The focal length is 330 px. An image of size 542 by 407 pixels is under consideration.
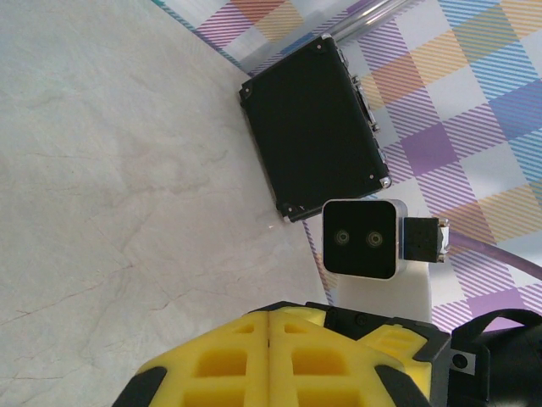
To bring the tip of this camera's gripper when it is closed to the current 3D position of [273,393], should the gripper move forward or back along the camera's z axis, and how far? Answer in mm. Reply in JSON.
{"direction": "back", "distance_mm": 37}

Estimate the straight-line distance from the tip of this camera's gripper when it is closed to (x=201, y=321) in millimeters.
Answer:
299

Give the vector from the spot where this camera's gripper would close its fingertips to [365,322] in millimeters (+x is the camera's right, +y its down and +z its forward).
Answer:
(49, 24, 73)

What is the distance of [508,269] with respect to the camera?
2.021 ft

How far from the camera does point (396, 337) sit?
12.9 centimetres

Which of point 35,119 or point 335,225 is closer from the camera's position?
point 335,225

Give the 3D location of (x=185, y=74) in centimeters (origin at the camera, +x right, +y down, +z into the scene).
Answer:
(-13.0, -21.1, 53.7)

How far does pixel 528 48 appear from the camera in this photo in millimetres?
622

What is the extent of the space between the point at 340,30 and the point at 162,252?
67.9 cm

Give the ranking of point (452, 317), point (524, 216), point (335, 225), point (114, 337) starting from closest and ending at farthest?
point (335, 225) < point (114, 337) < point (524, 216) < point (452, 317)

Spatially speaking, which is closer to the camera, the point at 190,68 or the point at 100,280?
the point at 100,280

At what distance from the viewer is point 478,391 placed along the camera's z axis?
146 mm

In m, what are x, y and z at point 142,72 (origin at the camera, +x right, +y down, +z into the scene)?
(-0.165, -0.176, 0.441)

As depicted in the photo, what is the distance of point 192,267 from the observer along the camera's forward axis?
388 millimetres

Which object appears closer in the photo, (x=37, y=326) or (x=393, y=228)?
(x=393, y=228)

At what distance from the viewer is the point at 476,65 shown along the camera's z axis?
0.661 meters

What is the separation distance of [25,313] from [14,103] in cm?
17.2

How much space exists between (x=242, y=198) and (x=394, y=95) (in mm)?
438

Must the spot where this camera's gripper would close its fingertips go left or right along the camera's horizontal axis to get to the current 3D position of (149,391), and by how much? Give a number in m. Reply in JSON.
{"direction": "left", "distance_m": 0.020}

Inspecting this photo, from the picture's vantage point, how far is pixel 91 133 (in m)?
0.330

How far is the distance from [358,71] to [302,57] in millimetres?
226

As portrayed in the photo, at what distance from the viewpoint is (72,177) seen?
0.295 metres

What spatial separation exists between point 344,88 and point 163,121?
0.316m

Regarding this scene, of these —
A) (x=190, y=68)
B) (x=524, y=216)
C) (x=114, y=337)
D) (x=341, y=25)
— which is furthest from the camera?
(x=341, y=25)

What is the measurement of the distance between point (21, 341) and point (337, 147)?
500 millimetres

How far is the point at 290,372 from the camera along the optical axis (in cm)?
6.1

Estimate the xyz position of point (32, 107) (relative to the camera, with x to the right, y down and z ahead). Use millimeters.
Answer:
(-204, -85, 286)
